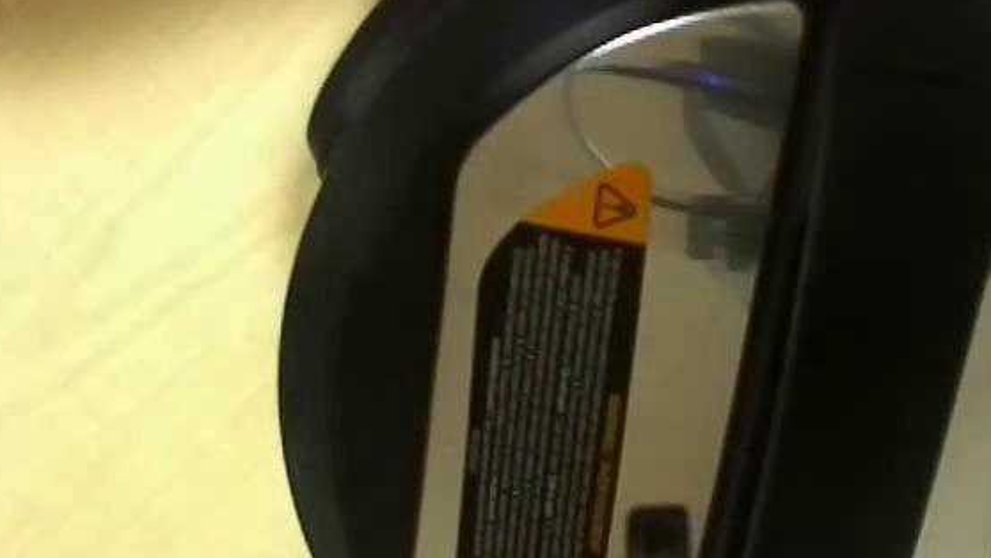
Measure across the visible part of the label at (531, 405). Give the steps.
Actual size ≈ 3.7 cm
Edges: (471, 399), (625, 415)
Size in the image = √((625 − 471)² + (415 − 399)²) = 155 px
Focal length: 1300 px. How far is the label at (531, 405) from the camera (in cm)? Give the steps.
Depth = focal length × actual size ÷ size in the image = 1300 × 3.7 ÷ 155 = 31.0 cm
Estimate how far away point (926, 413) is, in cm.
25.8
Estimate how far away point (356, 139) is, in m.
0.303
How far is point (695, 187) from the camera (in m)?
0.280
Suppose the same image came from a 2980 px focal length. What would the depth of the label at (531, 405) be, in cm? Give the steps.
Depth = focal length × actual size ÷ size in the image = 2980 × 3.7 ÷ 155 = 71.1 cm
